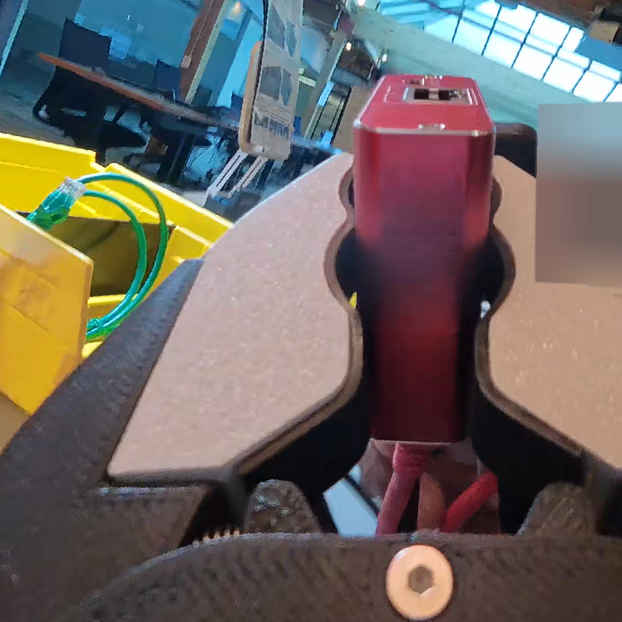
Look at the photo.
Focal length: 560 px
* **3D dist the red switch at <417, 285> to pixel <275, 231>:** 2.7 centimeters
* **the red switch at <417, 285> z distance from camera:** 9.9 centimeters
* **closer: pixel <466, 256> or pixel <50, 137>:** Pixel <466, 256>
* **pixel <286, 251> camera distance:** 9.7 centimeters
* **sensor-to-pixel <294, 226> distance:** 10.3 centimeters
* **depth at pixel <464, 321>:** 10.1 centimeters
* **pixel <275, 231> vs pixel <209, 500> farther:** Pixel <275, 231>
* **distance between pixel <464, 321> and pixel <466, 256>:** 1.3 centimeters
